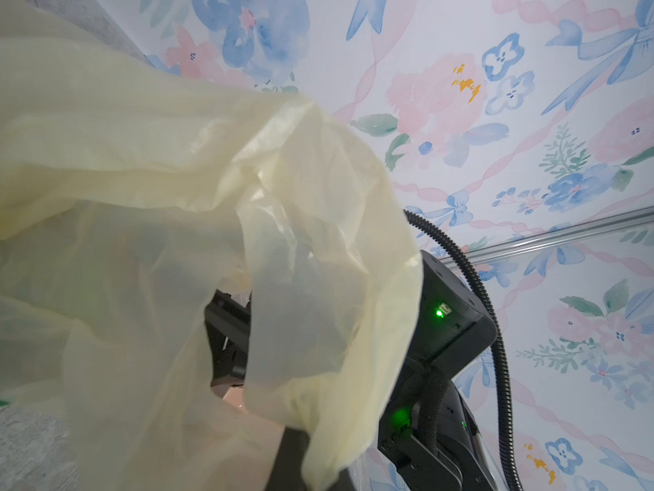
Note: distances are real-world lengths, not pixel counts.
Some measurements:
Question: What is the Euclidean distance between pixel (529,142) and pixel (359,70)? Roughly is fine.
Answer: 404 mm

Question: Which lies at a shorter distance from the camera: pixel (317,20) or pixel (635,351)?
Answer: pixel (317,20)

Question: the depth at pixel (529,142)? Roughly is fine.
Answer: 595 mm

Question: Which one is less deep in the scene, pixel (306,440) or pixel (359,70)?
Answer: pixel (306,440)

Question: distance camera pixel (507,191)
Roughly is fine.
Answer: 711 mm

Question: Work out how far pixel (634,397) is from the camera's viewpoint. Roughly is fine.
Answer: 666 mm

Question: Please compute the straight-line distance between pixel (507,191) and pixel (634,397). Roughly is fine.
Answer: 528 mm

